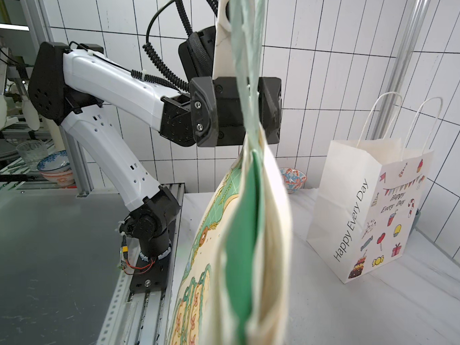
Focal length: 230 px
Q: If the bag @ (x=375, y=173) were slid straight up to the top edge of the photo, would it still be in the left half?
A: No.
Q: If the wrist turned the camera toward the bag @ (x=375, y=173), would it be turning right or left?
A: Right.
